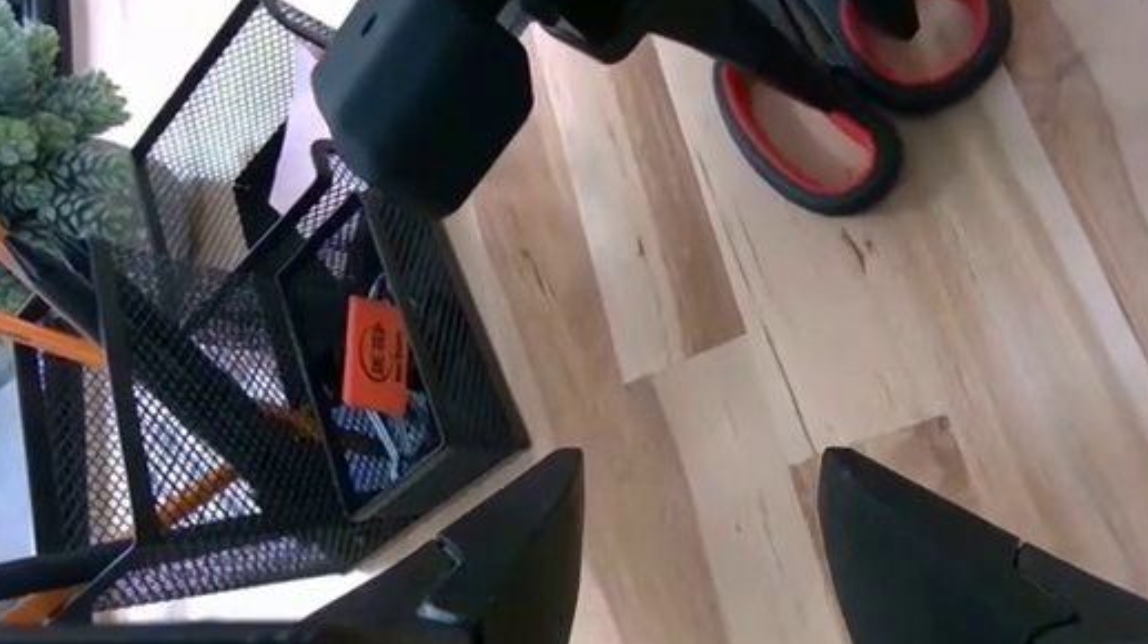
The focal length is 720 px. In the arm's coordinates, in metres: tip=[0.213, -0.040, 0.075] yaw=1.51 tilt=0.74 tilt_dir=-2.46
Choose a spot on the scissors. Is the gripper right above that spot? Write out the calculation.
Scissors: pixel (827, 14)
Spot straight below the gripper: (880, 485)
Offset right in the image ≈ 0.004 m
Offset up in the image ≈ 0.110 m
Image right, in the arm's axes = (cos(yaw), sin(yaw)) = (cos(1.51), sin(1.51)) = (0.061, 0.998)
Image up, in the arm's axes = (-sin(yaw), cos(yaw)) = (-0.998, 0.061)
Move = offset right × image right + offset up × image up = 0.004 × (0.061, 0.998) + 0.110 × (-0.998, 0.061) = (-0.110, 0.011) m
Goal = tip + move = (0.213, -0.040) + (-0.110, 0.011) = (0.103, -0.029) m
Distance to move = √((-0.110)² + 0.011²) = 0.111 m
Lined up (within 0.02 m)? 0.111 ≥ 0.02, so no
